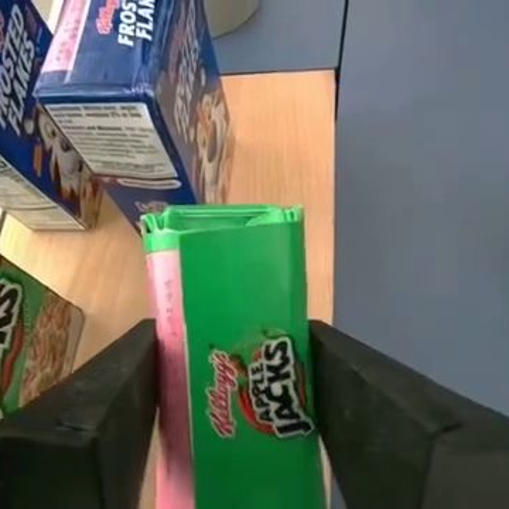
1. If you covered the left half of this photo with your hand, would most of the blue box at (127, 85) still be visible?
No.
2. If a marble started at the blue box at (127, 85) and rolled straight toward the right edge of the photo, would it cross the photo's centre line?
Yes.
